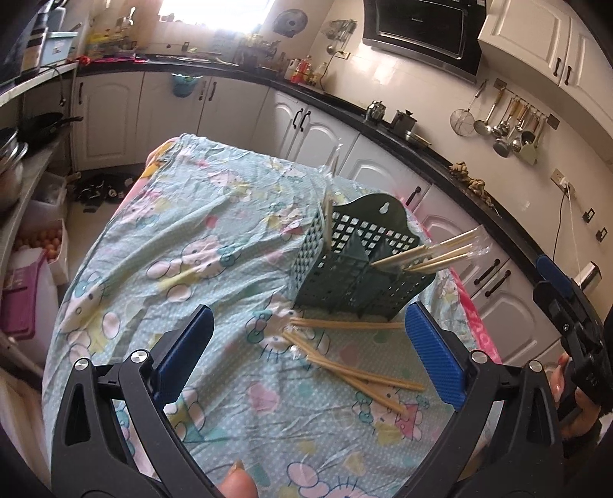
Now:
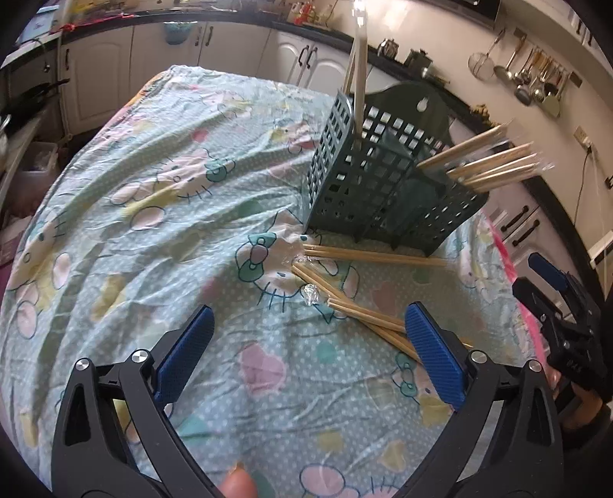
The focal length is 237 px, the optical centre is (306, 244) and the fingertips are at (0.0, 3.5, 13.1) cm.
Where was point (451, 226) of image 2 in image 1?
[406, 299]
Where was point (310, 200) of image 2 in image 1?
[296, 285]
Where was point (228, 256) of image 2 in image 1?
[240, 326]
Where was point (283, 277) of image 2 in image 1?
[277, 340]
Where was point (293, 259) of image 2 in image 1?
[283, 328]
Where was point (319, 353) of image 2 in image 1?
[300, 390]
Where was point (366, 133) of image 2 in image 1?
[335, 242]
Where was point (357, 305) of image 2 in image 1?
[327, 360]
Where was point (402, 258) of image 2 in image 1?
[365, 324]
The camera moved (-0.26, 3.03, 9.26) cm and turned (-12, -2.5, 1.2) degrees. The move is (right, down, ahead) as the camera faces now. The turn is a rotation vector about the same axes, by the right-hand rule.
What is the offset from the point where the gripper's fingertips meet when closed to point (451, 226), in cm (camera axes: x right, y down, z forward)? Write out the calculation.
Same point in image 1: (406, 299)
Lens distortion: too large to triangulate
Depth ≈ 23.5 cm
Right of the camera ≈ 16.7 cm
Down from the camera ≈ -2.0 cm
Offset = (right, down, depth) − fingertips = (16.7, -2.0, 23.5) − (0.0, 3.5, 13.1) = (16.7, -5.5, 10.4) cm
Is that point where the fingertips would close? no
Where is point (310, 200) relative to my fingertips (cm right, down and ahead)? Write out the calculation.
Same point in image 1: (296, 285)
Lens distortion: small
Corrected for the turn = (296, 285) rotated by (12, 2.5, -1.2) degrees = (307, 235)
Shift in y = 235 − 200 = 35 px
Pixels from centre = 235 − 244 = -9 px
Depth = (focal length × move down − pixels from centre × move ahead) ÷ shift = (237 × 3.03 − (-9) × 9.26) ÷ 35 = (718.11 − (-83.34)) ÷ 35 = 801.45 ÷ 35 = 22.9 cm
Right of the camera = (x − centre x) × depth ÷ focal length = (310 − 306) × 22.9 ÷ 237 = 0.4 cm
Down from the camera = (y − centre y) × depth ÷ focal length = (200 − 244) × 22.9 ÷ 237 = -4.3 cm
Offset = (right, down, depth) − fingertips = (0.4, -4.3, 22.9) − (0.0, 3.5, 13.1) = (0.4, -7.8, 9.8) cm
Is that point where the fingertips would close? no
